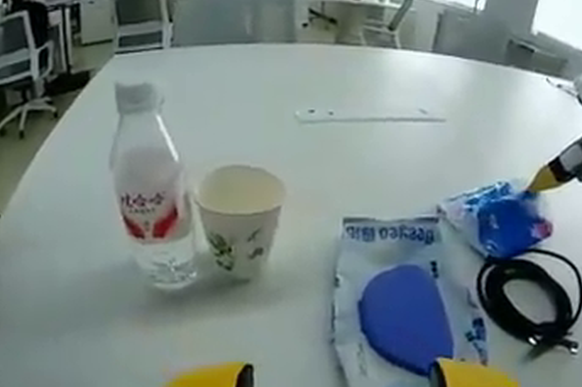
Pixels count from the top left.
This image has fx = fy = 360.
### Judging by the image, how wide do you think the paper cup located at column 237, row 215 is? Don't use digits.
Six centimetres.

### From this vantage point, how far off is the paper cup located at column 237, row 215? Don't use digits.
Twenty-five centimetres.

### Can you tell how far the round white table located at column 349, row 163 is from the camera? Don't use digits.
Forty-eight centimetres.

### How much is the distance from the round white table located at column 349, row 163 to the paper cup located at column 237, row 215? Don't use digits.
Twenty-six centimetres.

